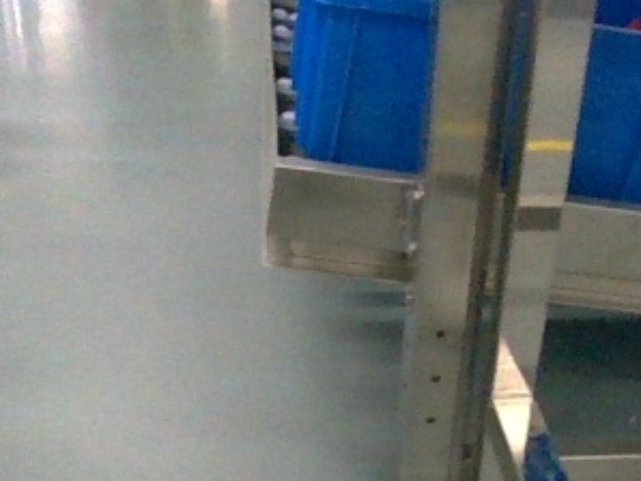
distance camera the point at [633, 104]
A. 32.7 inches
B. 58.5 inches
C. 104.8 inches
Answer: A. 32.7 inches
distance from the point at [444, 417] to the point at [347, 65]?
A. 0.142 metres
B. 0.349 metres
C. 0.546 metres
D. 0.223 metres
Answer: B. 0.349 metres
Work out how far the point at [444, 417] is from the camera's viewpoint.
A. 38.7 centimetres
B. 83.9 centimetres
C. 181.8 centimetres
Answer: B. 83.9 centimetres
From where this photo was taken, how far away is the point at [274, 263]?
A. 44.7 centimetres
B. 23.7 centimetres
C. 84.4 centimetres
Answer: C. 84.4 centimetres
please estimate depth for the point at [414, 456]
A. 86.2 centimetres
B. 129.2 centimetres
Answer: A. 86.2 centimetres
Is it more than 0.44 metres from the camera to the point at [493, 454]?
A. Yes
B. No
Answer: A. Yes
